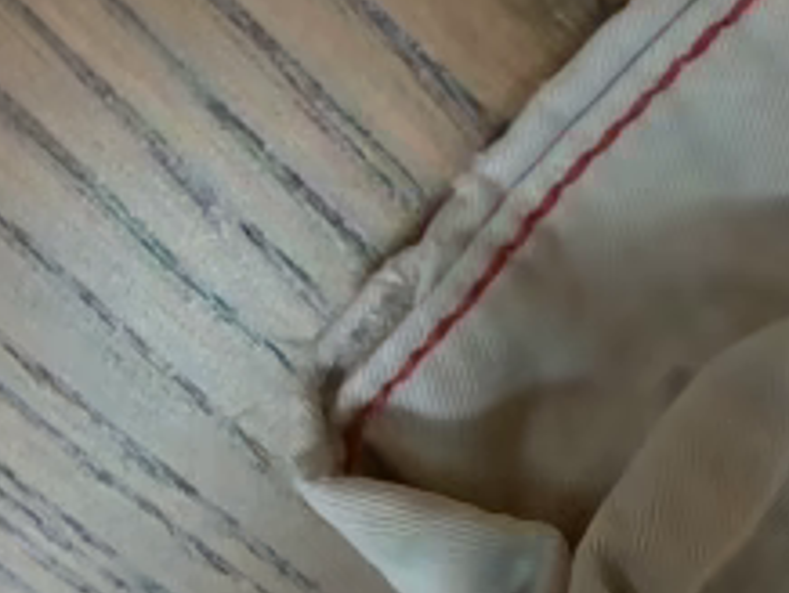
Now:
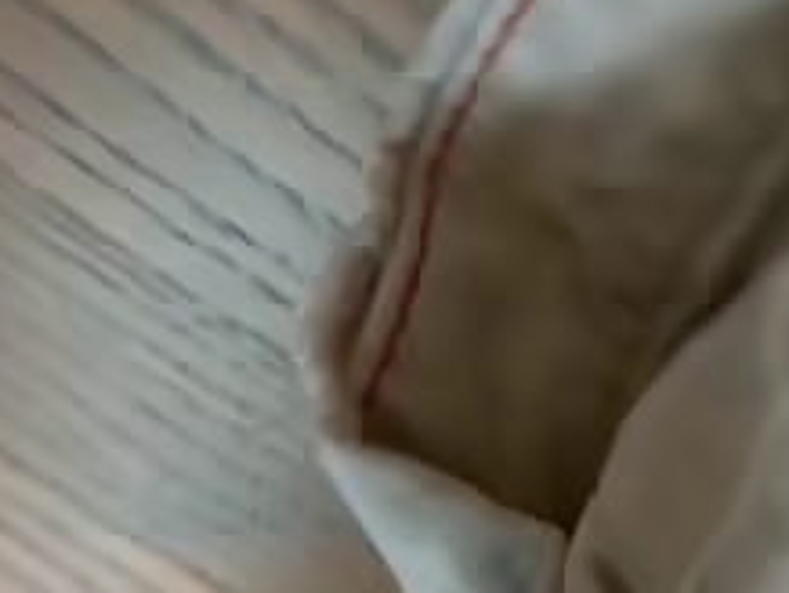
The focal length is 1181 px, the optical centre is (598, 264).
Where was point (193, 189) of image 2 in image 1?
[124, 422]
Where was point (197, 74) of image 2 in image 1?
[147, 282]
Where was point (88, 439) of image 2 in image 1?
out of view
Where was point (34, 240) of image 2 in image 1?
out of view
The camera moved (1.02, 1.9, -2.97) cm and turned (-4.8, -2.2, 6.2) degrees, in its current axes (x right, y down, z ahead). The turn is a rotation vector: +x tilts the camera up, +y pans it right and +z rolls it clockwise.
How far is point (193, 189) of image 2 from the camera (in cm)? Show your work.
Same point in image 1: (124, 422)
Lens distortion: small
With the camera's turn undone = (124, 422) rotated by (4.8, 2.2, -6.2) degrees = (194, 367)
Shift in y = 367 - 189 = 178 px
Pixels from centre = 367 - 264 = 103 px
Depth = (focal length * move down - pixels from centre * move ahead) / shift = (1181 * 1.9 - 103 * (-2.97)) / 178 = (2243.9 - (-305.91)) / 178 = 2549.81 / 178 = 14.3 cm
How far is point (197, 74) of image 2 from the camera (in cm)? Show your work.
Same point in image 1: (147, 282)
Lens distortion: small
With the camera's turn undone = (147, 282) rotated by (4.8, 2.2, -6.2) degrees = (197, 229)
Shift in y = 229 - 74 = 155 px
Pixels from centre = 229 - 264 = -35 px
Depth = (focal length * move down - pixels from centre * move ahead) / shift = (1181 * 1.9 - (-35) * (-2.97)) / 155 = (2243.9 - 103.95) / 155 = 2139.95 / 155 = 13.8 cm
